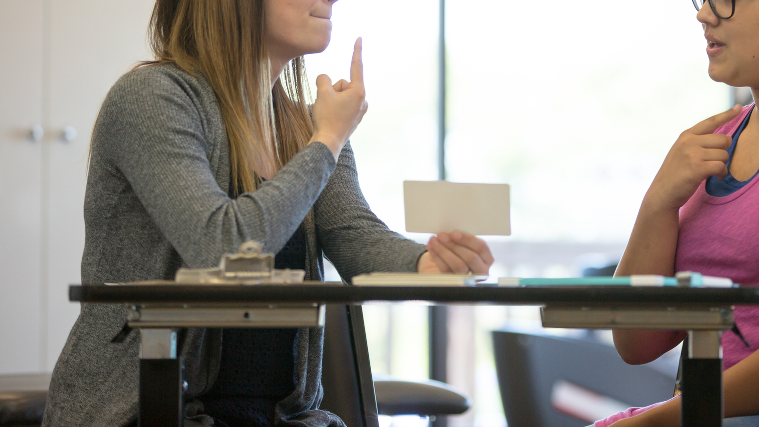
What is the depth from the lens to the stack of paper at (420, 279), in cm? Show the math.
Edge pixels: (352, 278), (486, 279)
True size parallel to the image plane ≈ 15.9 cm
Apparent size = sqrt((486 - 352)^2 + (279 - 278)^2) = 134 px
Focal length ≈ 3370 px
Depth = focal length * true size / apparent size = 3370 * 15.9 / 134 = 399.9 cm
